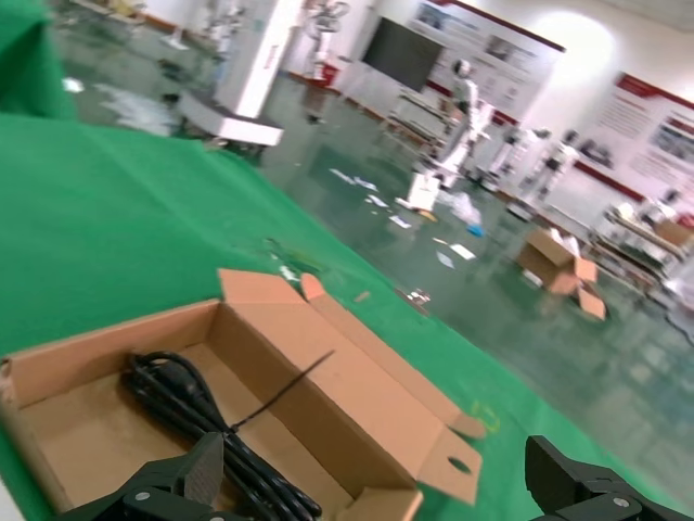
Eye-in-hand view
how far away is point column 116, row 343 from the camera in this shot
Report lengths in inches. around 12.6 in
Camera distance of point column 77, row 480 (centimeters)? around 26.3 cm
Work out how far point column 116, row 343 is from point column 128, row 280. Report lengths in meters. around 0.132 m
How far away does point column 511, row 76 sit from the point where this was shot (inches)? around 202.2 in
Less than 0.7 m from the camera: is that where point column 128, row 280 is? yes
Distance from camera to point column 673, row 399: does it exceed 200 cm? yes
